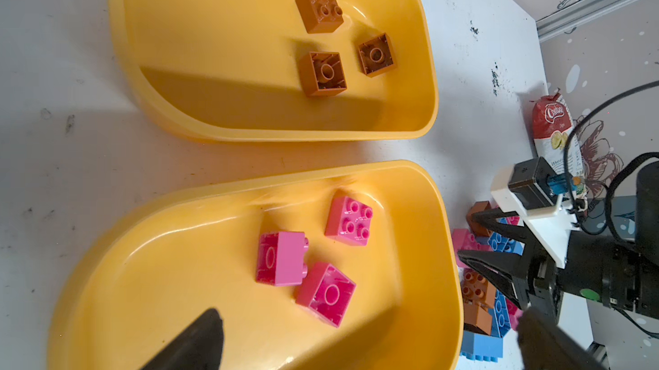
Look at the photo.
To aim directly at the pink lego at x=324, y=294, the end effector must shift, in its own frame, down.
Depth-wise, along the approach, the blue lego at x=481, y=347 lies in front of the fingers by 13.7 cm.
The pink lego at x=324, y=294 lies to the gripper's left.
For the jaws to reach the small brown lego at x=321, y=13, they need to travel 4.1 cm left, 6.7 cm up and 22.7 cm forward.
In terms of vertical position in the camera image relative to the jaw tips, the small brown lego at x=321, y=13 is further up.
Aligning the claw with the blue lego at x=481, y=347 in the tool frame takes 11.9 cm right and 23.5 cm down.
